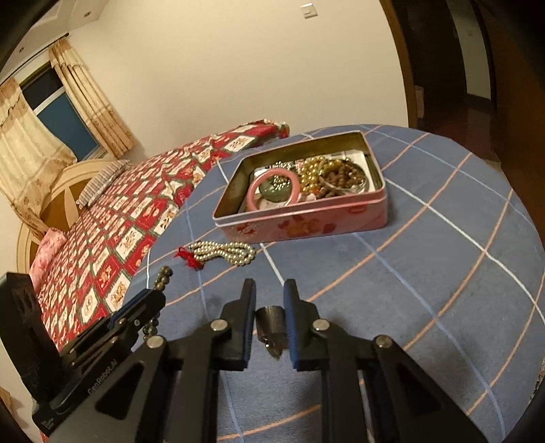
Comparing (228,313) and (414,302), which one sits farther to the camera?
(414,302)

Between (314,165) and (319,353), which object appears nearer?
(319,353)

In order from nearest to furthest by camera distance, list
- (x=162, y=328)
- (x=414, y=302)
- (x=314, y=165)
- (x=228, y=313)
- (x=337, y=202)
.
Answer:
(x=228, y=313) < (x=414, y=302) < (x=337, y=202) < (x=162, y=328) < (x=314, y=165)

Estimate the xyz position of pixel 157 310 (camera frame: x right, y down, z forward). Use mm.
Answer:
(-94, 67, 153)

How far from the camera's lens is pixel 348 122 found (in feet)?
3.973

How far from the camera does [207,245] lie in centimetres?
28.4

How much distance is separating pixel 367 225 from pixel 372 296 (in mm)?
75

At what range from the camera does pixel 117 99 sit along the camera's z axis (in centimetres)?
147.4

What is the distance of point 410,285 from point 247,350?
152 millimetres

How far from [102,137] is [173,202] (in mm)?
1988

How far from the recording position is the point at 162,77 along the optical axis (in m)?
1.385

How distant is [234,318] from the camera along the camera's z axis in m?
0.083

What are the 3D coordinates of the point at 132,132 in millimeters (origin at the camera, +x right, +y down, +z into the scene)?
(-1493, -1119, 1772)

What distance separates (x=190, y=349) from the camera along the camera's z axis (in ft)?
0.200

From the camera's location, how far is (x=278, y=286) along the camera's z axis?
0.667ft

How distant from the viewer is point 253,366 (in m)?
0.156

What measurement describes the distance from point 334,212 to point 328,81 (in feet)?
4.243

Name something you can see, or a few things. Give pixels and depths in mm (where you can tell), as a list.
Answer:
- blue checked cloth (426, 273): 143 mm
- pink bangle (254, 186)
- pink tin (307, 222): 211 mm
